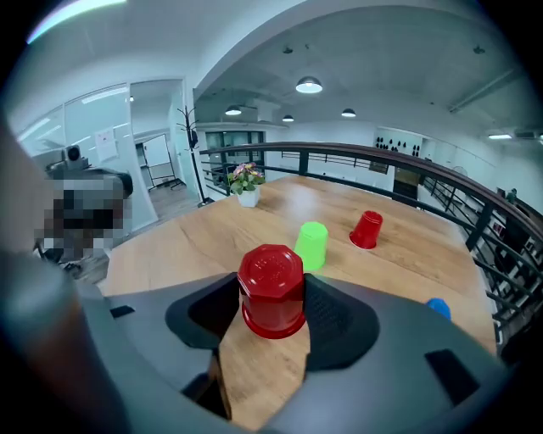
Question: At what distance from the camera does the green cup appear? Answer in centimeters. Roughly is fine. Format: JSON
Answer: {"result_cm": 21}

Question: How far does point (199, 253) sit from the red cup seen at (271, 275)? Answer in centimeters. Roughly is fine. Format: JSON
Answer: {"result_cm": 26}

